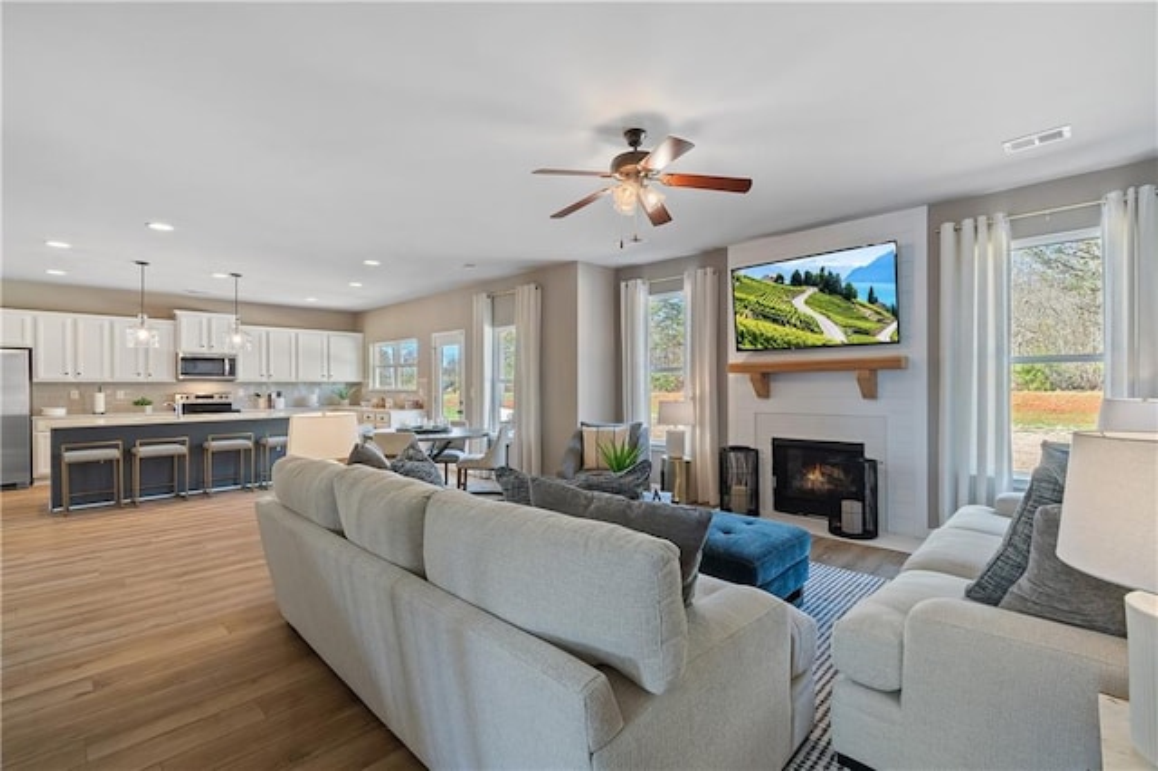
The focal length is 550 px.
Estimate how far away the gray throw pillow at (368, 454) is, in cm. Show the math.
Opposite edges: (347, 459), (391, 466)
Actual span ≈ 24.6 cm
Apparent span = √((391 − 347)² + (466 − 459)²) = 45 px
Distance from the camera = focal length × actual span ÷ apparent span = 550 × 24.6 ÷ 45 = 300.7 cm
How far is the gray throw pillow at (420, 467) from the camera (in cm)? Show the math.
Opposite edges: (406, 446), (441, 486)
Actual span ≈ 29.0 cm
Apparent span = √((441 − 406)² + (486 − 446)²) = 53 px
Distance from the camera = focal length × actual span ÷ apparent span = 550 × 29.0 ÷ 53 = 300.9 cm
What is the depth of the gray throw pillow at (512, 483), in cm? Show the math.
Opposite edges: (512, 468), (513, 503)
Actual span ≈ 13.4 cm
Apparent span = √((513 − 512)² + (503 − 468)²) = 35 px
Distance from the camera = focal length × actual span ÷ apparent span = 550 × 13.4 ÷ 35 = 210.6 cm
